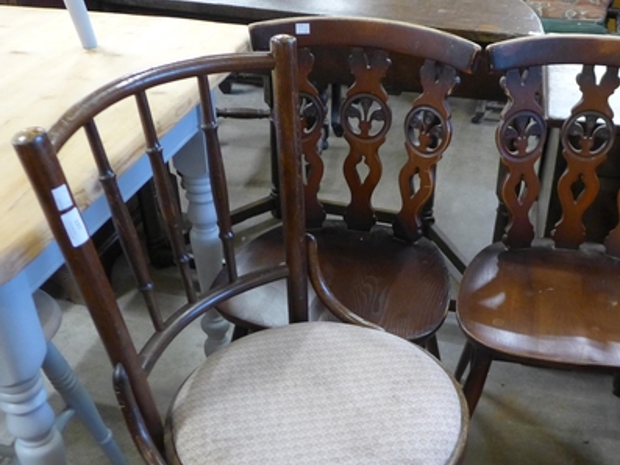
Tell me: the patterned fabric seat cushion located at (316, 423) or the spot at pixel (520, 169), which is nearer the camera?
The patterned fabric seat cushion located at (316, 423).
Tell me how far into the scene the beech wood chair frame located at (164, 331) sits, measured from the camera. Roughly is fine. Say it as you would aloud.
One hundred forty-two centimetres.
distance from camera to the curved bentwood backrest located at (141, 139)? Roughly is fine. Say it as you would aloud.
One hundred forty-two centimetres.
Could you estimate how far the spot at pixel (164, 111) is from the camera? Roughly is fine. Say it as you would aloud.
One hundred fifty centimetres.
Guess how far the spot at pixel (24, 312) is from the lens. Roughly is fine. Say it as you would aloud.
One hundred twenty-nine centimetres.
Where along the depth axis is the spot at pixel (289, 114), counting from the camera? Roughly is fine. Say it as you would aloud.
One hundred forty-three centimetres.
